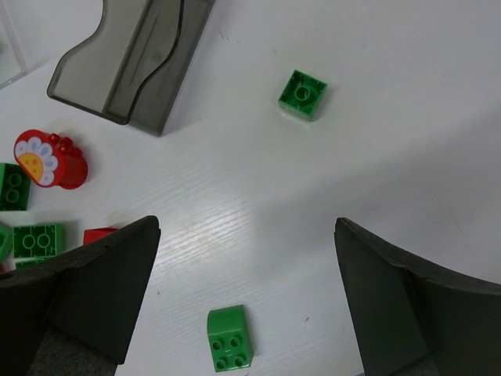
- Rotate this picture by 180°. Which side is the stray dark green square brick seen at (303, 93) on relative to the red lego seen at (48, 157), right or left?
- left
- If I'm looking into the lens and want the red lego seen at (48, 157) moved next to the stray dark green square brick seen at (303, 93), do I move it to my right or left?
- left
- Sweeping your gaze down the frame from its upper edge, which would you notice first, the red lego seen at (48, 157) or the stray dark green square brick seen at (303, 93)?
- the stray dark green square brick
